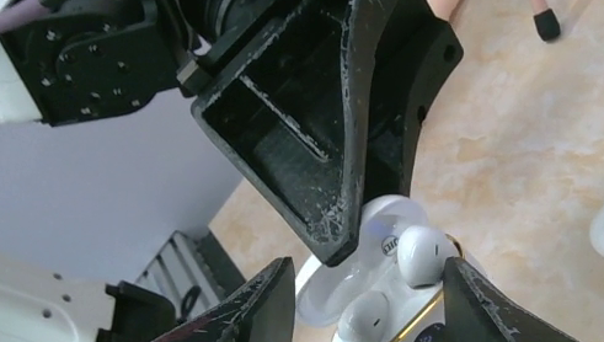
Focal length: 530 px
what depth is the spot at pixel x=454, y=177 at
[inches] Its depth is about 18.3in.
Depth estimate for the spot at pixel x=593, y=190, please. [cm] It's roughly 35.8cm from the lens.
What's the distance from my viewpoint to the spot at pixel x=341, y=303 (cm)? Looks like 17.0cm.
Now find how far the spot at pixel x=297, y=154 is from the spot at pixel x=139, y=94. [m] About 0.132m.
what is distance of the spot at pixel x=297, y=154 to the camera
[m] Maybe 0.186m.
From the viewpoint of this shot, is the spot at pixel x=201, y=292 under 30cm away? no
